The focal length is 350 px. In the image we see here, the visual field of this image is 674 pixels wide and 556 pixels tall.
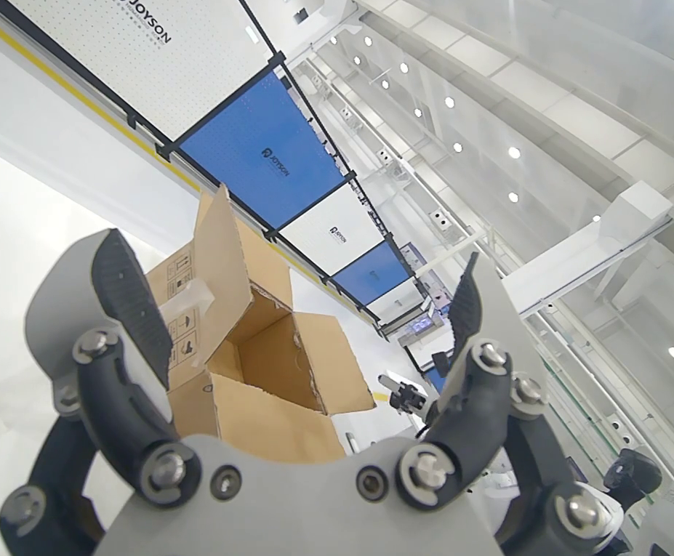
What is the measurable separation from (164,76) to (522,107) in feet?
28.311

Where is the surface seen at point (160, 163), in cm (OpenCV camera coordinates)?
(-129.2, -83.3, 234.8)

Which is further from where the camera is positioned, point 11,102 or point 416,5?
point 416,5

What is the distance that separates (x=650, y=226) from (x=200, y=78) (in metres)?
7.928

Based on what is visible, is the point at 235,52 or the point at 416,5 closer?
the point at 235,52

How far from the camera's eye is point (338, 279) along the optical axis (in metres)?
5.078

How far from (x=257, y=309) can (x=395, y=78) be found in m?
10.634

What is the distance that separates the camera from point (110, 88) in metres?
1.936

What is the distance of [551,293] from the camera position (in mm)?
7445

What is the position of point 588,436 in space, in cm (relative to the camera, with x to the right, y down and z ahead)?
(583.2, 369.0, 872.2)

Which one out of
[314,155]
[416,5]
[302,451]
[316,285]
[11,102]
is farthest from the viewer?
[416,5]

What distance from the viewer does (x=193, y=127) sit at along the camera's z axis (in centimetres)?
240.1

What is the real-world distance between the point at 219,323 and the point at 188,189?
247.8 centimetres

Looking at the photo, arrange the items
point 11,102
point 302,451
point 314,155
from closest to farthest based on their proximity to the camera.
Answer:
point 302,451
point 11,102
point 314,155

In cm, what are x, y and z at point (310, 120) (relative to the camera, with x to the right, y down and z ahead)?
(-21.2, -133.9, 281.7)

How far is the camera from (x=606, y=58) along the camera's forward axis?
6.792 metres

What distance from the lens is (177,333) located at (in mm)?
445

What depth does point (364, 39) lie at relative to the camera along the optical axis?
9.408 metres

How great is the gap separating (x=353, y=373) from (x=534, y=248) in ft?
31.156

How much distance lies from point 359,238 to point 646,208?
18.313ft

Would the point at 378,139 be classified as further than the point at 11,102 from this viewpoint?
Yes

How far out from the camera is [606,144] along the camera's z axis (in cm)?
714.2

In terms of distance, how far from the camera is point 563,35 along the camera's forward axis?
7.089m
